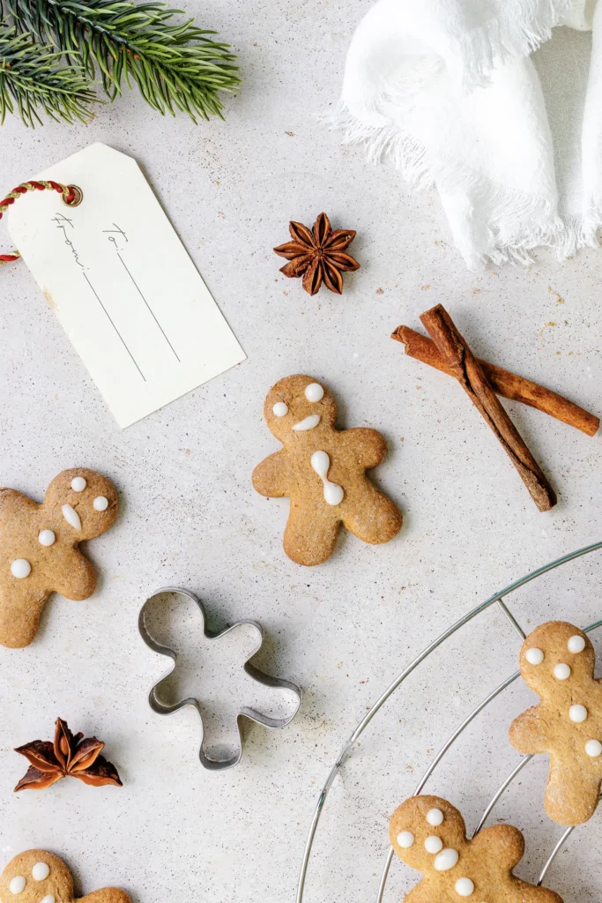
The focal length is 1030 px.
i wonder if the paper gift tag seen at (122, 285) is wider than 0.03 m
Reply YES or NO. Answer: YES
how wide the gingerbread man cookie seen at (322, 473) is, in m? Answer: 0.045 m
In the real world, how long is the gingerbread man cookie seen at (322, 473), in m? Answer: 0.062 m
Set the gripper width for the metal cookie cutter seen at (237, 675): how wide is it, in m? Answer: 0.044 m
